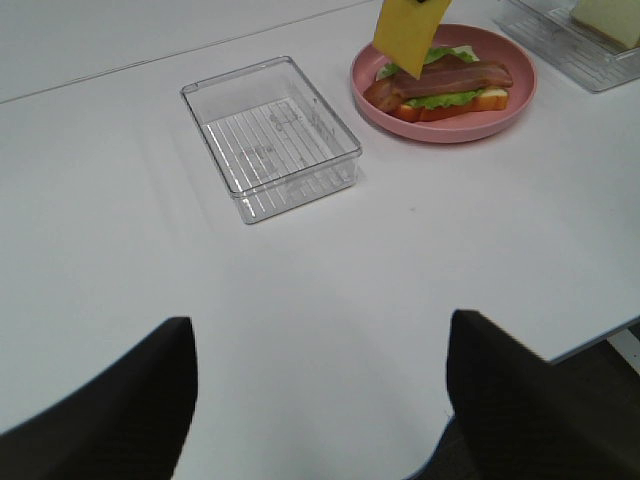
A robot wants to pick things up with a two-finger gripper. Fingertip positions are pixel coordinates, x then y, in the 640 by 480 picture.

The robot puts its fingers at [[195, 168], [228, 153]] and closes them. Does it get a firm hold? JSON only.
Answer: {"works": true}

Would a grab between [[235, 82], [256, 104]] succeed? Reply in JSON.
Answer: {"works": true}

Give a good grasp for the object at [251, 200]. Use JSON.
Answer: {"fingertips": [[201, 170], [226, 155]]}

